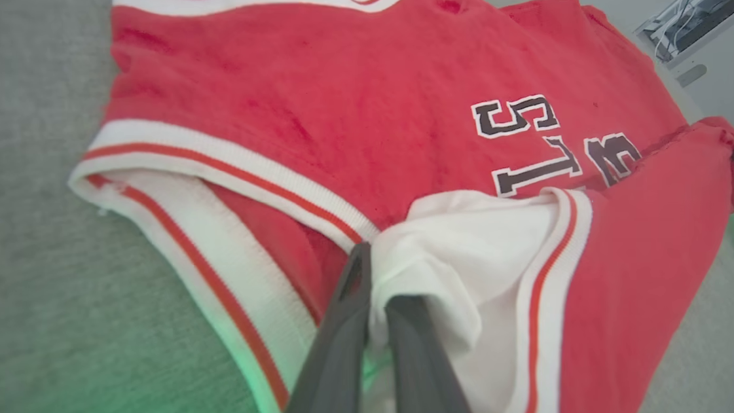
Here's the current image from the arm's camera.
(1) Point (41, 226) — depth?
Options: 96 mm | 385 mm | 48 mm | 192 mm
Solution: 96 mm
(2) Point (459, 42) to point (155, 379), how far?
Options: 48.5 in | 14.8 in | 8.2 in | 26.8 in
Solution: 8.2 in
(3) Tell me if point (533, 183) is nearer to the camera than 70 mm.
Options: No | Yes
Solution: No
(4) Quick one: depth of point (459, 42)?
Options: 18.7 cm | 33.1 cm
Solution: 18.7 cm
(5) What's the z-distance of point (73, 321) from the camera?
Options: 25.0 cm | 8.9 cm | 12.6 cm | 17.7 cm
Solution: 8.9 cm
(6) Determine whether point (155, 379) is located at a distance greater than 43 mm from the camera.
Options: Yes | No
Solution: Yes
